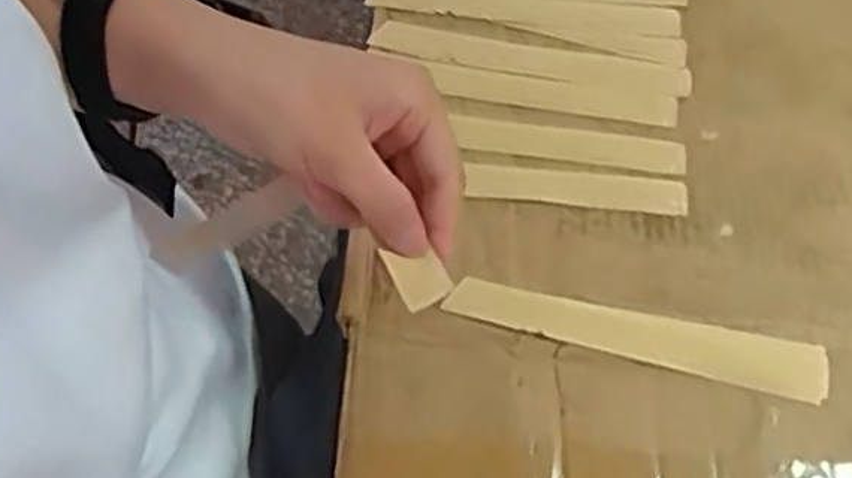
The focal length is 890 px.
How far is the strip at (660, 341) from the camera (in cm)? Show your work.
Endpoints: (443, 300), (830, 378)
Actual span ≈ 19.1 cm
Span in pixels = √((830 − 443)² + (378 − 300)²) = 395 px
Distance from the camera = focal length × actual span / span in pixels = 890 × 19.1 / 395 = 43.0 cm
